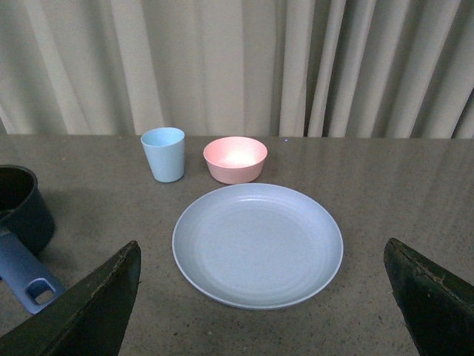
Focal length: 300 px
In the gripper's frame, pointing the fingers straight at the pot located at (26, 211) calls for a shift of 28.6 centimetres left and 15.6 centimetres down.
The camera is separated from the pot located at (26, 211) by 38.4 centimetres.
